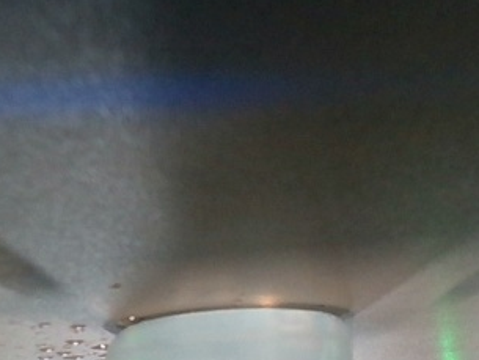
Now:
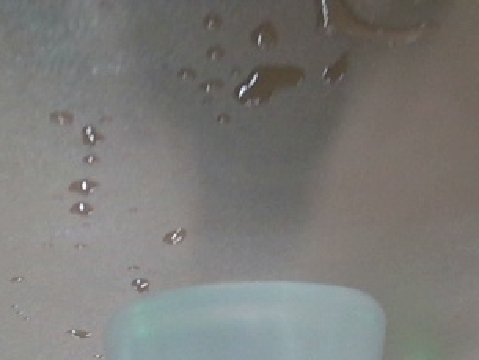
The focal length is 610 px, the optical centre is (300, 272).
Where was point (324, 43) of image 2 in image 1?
hidden
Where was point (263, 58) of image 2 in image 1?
hidden
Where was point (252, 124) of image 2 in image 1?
hidden
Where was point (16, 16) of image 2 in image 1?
out of view
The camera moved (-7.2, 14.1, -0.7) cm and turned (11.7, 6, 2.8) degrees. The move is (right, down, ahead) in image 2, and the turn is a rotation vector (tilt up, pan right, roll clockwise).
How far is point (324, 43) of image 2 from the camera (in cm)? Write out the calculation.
In image 1: hidden, so can't triangulate
Depth by eye ≈ 19.9 cm
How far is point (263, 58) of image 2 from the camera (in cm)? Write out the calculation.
In image 1: hidden, so can't triangulate
Depth by eye ≈ 20.1 cm
